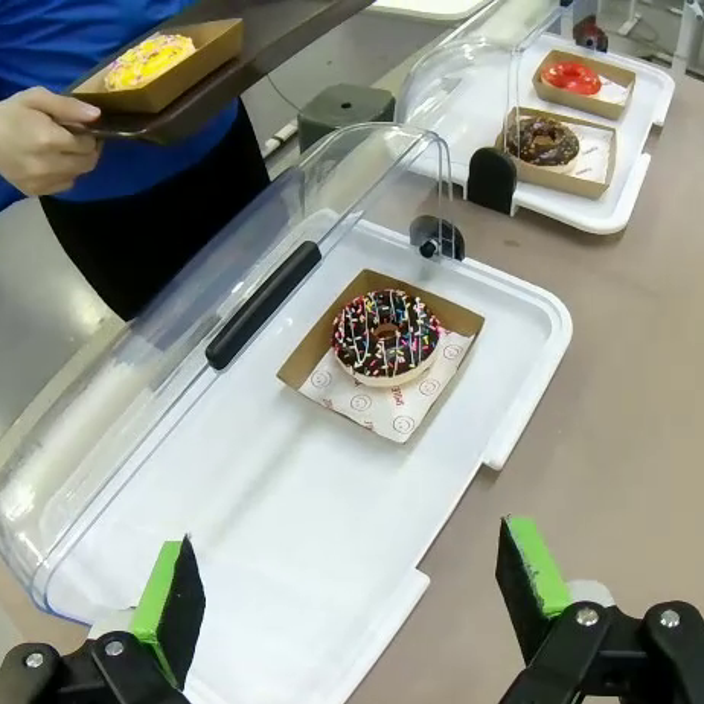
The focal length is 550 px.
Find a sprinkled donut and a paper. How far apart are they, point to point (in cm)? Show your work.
Sprinkled donut: at (384, 334), depth ≈ 48.5 cm
Paper: at (392, 412), depth ≈ 46.5 cm
Gap across the image ≈ 6.7 cm
Depth gap = 48.5 − 46.5 = 2.0 cm
Straight-line distance = √(gap across the image² + depth gap²) = √(6.7² + 2.0²) = 7.0 cm
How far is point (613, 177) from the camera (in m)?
0.575
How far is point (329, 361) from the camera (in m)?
0.501
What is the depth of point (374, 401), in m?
0.476
